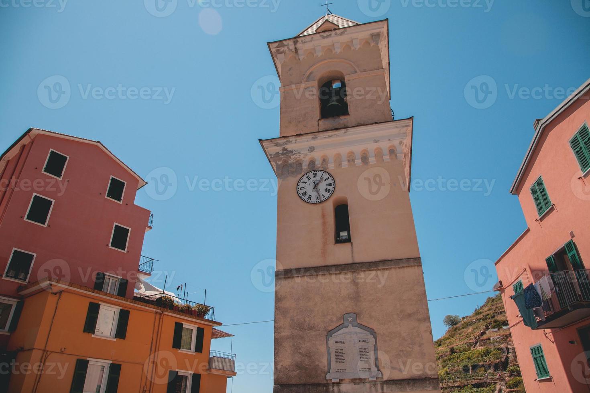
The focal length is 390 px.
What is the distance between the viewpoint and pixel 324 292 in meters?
10.7

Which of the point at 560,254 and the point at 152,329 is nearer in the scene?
the point at 560,254

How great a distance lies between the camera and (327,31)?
51.1ft

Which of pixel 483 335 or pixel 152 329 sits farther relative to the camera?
pixel 483 335

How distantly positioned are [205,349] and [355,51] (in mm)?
18462

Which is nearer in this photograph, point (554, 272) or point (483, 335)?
point (554, 272)

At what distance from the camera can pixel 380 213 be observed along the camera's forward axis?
1158cm

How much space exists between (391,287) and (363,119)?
5.95 meters

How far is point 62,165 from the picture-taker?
20.5m

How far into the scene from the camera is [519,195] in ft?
58.2

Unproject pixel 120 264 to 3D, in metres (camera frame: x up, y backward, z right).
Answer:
(-3.77, -21.25, -9.62)

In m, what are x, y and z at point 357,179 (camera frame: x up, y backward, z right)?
(0.56, -12.30, 1.99)

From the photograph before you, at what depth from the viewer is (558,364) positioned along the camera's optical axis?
47.9ft

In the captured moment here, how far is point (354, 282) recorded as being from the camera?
10.7 m

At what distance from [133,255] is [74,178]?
526cm

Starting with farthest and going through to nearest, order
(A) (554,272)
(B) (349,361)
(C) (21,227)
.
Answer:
1. (C) (21,227)
2. (A) (554,272)
3. (B) (349,361)

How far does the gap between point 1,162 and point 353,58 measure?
60.9 ft

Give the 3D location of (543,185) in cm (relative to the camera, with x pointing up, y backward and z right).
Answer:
(44, -1538, 989)

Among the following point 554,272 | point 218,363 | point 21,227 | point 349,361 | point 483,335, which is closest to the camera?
point 349,361

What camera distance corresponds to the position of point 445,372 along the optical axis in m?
34.7

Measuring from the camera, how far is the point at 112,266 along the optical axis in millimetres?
20797

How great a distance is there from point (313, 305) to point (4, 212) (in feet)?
50.7

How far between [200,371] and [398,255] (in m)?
16.2
